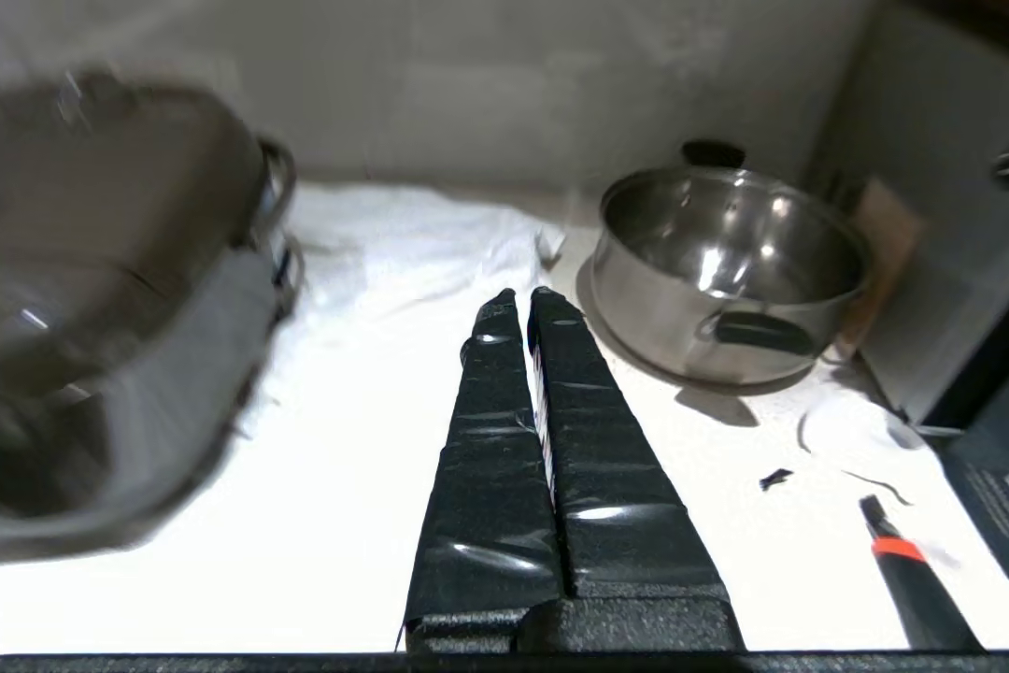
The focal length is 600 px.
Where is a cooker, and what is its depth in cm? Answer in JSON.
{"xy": [71, 309], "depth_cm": 30.7}
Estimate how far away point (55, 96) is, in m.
0.44
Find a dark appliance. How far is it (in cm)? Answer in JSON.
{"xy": [1006, 468], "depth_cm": 40.9}
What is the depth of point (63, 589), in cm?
36.8
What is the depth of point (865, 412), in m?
0.51
